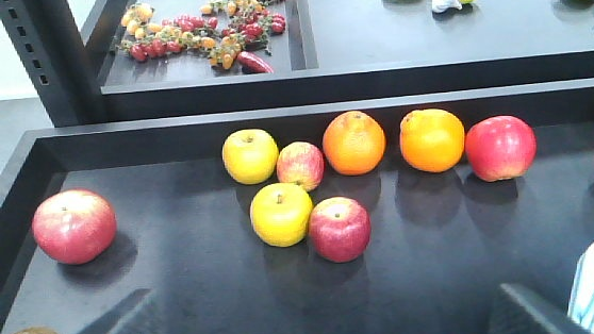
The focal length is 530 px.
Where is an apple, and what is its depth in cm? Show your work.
Location: (75, 222)
Endpoints: (47, 197), (102, 252)
Span in the image = √((102 − 47)² + (252 − 197)²) = 78 px
Actual span ≈ 9.3 cm
Distance from the camera = focal length × actual span / span in the image = 530 × 9.3 / 78 = 63.2 cm
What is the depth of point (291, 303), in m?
0.618
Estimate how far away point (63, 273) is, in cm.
66.4
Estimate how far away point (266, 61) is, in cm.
104.0
